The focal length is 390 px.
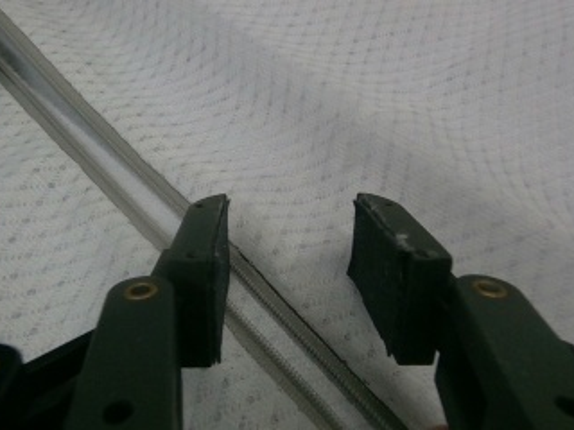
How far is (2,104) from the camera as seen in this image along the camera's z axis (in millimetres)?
148

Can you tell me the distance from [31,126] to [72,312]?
0.280 ft

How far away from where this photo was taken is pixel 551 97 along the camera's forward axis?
0.14 m

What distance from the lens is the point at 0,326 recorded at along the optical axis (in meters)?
0.09

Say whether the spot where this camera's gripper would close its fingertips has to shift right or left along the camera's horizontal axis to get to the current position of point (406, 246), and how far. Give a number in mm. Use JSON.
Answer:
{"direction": "right", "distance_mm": 18}

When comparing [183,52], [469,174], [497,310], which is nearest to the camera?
[497,310]

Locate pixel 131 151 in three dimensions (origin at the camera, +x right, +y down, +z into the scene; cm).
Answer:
(-5.5, -2.3, 13.7)

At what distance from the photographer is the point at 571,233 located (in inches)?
4.69

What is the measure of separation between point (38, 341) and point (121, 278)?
0.91 inches

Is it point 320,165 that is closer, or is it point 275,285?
point 275,285

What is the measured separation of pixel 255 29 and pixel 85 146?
86 millimetres

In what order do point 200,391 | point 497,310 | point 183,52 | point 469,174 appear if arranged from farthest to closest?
point 183,52 > point 469,174 > point 200,391 > point 497,310

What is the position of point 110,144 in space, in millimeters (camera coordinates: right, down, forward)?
(-64, -26, 139)

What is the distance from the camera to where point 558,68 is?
15.0 cm

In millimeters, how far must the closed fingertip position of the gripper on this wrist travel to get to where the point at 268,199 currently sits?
20

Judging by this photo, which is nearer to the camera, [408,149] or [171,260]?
[171,260]

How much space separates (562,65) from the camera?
15.1 cm

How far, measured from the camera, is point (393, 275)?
0.08m

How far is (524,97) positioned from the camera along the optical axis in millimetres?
144

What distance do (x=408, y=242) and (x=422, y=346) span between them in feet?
0.07

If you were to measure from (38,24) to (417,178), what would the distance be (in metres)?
0.17

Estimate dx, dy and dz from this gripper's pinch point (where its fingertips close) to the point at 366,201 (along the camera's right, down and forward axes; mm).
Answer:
(15, -10, -20)

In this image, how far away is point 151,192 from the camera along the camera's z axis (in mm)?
115

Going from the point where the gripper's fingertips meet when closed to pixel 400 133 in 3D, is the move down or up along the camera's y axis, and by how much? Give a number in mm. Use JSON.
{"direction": "up", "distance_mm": 35}

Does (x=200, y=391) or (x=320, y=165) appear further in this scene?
(x=320, y=165)

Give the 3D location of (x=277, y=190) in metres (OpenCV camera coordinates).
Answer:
(-0.003, -0.008, 0.131)

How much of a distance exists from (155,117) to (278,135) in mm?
49
